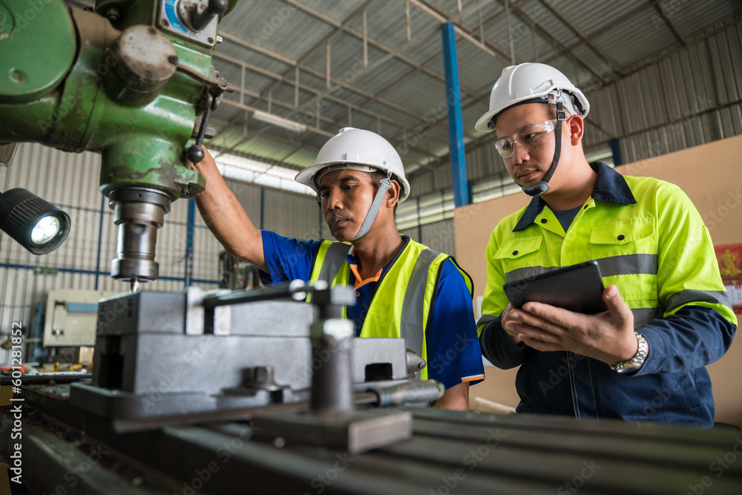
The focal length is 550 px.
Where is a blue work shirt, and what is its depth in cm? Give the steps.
Position in the image: (443, 319)
Opposite edges: (263, 241), (481, 352)
Size in the image = sqrt((481 - 263)^2 + (352 - 241)^2) = 245 px
Actual size: about 58.9 cm
Depth = focal length * actual size / size in the image = 550 * 58.9 / 245 = 132.2 cm
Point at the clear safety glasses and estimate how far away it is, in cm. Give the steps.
Position in the image: (525, 138)
Opposite edges: (497, 151), (557, 121)
Size in the image = sqrt((557 - 497)^2 + (151 - 121)^2) = 67 px
Actual size: about 16.3 cm
Depth = focal length * actual size / size in the image = 550 * 16.3 / 67 = 133.8 cm
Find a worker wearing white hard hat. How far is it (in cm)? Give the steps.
Position in the image: (627, 256)
Opposite edges: (511, 66), (660, 419)
Size in the image = sqrt((660 - 511)^2 + (419 - 66)^2) = 383 px
Actual size: about 82.5 cm
Depth = focal length * actual size / size in the image = 550 * 82.5 / 383 = 118.5 cm
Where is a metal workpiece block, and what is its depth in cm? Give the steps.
Position in the image: (217, 362)
Opposite edges: (135, 365), (310, 358)
Size in the image = sqrt((310 - 135)^2 + (365 - 358)^2) = 175 px
Actual size: about 23.7 cm
Depth = focal length * actual size / size in the image = 550 * 23.7 / 175 = 74.5 cm
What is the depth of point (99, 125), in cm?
85.9
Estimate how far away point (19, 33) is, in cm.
78.1
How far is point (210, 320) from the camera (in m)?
0.76
